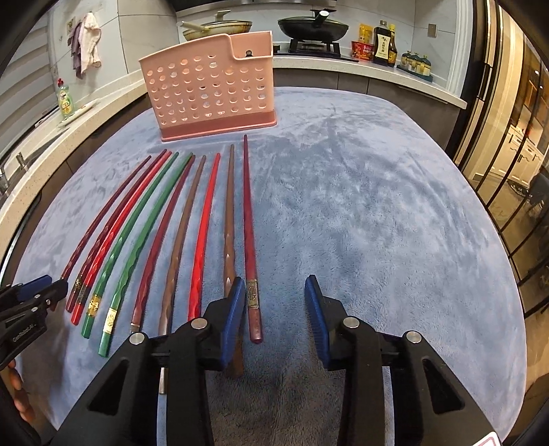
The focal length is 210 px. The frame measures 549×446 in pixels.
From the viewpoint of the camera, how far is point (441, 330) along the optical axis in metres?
0.101

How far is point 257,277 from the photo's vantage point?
138 mm

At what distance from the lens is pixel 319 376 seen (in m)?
0.096

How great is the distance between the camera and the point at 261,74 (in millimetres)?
219

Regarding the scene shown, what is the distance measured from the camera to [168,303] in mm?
122

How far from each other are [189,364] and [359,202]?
172 mm

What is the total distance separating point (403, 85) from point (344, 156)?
0.721m

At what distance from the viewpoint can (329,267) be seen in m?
0.139

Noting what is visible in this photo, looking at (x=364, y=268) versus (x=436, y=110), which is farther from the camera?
(x=436, y=110)

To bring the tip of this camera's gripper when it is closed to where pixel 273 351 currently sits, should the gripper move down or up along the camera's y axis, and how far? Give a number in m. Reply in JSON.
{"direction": "down", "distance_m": 0.032}

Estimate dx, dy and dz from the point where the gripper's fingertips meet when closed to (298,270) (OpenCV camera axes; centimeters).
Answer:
(1.3, -1.0, 1.0)

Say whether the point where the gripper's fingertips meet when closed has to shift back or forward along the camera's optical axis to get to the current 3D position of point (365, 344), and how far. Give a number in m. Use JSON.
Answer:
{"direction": "back", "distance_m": 0.066}

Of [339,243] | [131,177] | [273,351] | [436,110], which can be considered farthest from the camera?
[436,110]

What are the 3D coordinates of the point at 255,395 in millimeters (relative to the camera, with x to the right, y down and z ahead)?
(-11, 91, 91)

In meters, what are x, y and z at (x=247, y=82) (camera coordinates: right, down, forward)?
(-0.037, -0.192, 0.225)

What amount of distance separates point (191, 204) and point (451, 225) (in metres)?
0.251

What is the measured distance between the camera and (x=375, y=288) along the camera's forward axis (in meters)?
0.126

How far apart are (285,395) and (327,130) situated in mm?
295

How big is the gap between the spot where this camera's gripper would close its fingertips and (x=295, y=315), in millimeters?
20

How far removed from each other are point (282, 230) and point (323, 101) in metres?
0.331

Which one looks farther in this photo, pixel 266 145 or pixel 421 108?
pixel 421 108

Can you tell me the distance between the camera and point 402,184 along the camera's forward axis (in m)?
0.192

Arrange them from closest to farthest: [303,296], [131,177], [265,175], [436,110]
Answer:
[303,296], [265,175], [131,177], [436,110]

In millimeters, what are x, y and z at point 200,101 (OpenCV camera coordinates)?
(-102, -175, 237)

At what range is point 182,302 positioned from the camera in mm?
127

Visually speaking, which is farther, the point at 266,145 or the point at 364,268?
the point at 266,145

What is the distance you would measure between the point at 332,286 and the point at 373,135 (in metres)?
0.241
